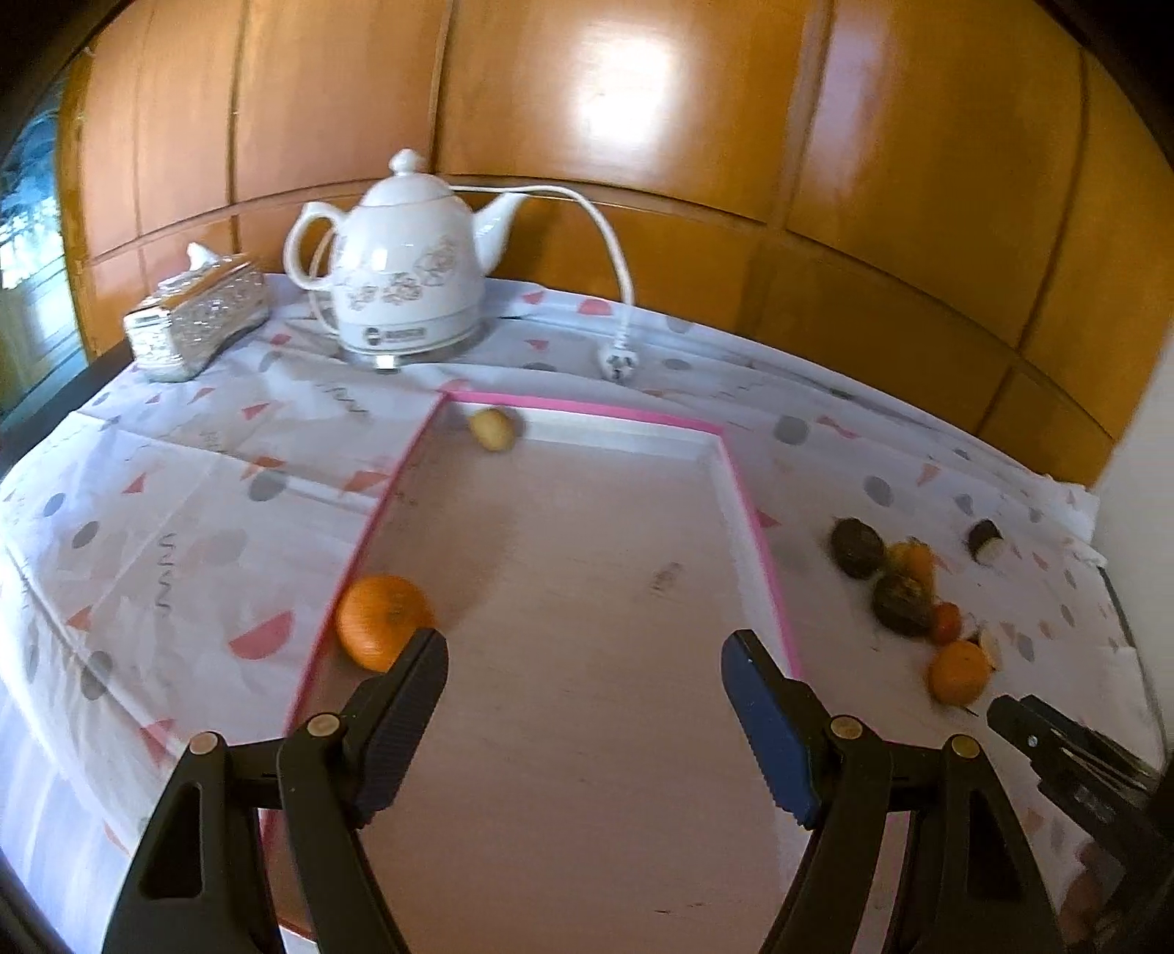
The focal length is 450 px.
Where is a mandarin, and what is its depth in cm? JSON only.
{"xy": [381, 621], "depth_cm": 14.8}
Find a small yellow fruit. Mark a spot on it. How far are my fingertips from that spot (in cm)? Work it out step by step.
Where the fingertips would meet: at (581, 629), depth ≈ 13.1 cm
Small yellow fruit: at (492, 428), depth ≈ 27.3 cm
Ahead = object depth - fingertip depth = 27.3 - 13.1 = 14.2 cm
Right of the fingertips ≈ -5.5 cm
Down from the fingertips ≈ -8.6 cm
Total distance = √(ahead² + right² + down²) = √(14.2² + (-5.5)² + (-8.6)²) = 17.5 cm
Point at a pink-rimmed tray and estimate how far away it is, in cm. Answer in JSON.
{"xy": [750, 530], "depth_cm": 22.2}
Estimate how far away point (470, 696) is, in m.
0.17
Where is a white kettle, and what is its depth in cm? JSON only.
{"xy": [399, 282], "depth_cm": 30.8}
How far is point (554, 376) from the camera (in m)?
0.33
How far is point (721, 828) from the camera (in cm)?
13.5
